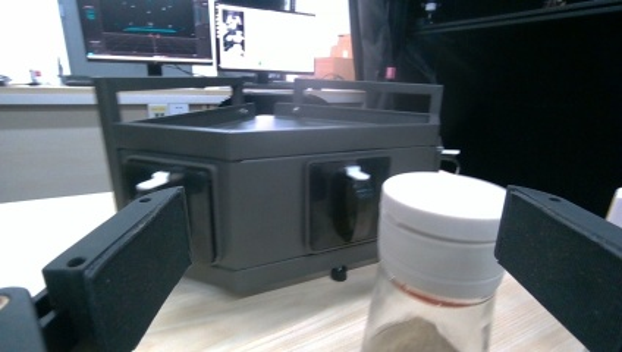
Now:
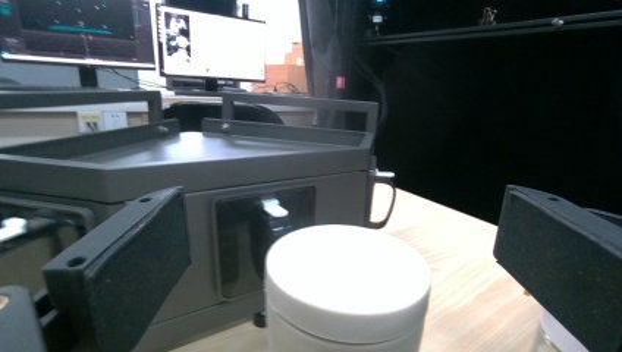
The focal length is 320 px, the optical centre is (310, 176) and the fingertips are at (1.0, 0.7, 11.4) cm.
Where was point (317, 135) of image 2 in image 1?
[386, 117]
